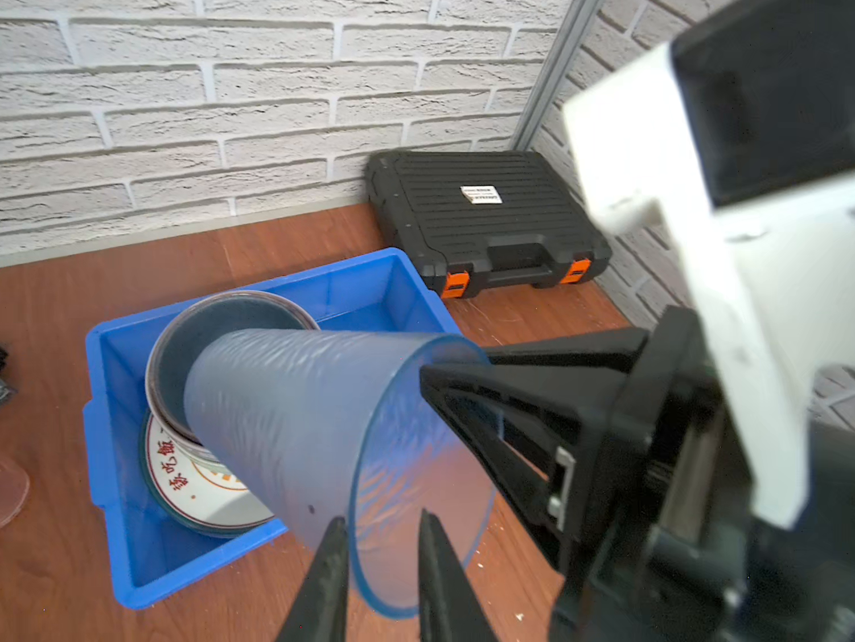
end effector to the plate at <204, 498> axial (cm): 20
sideways offset of the plate at <204, 498> from fingertips (cm): 17 to the left
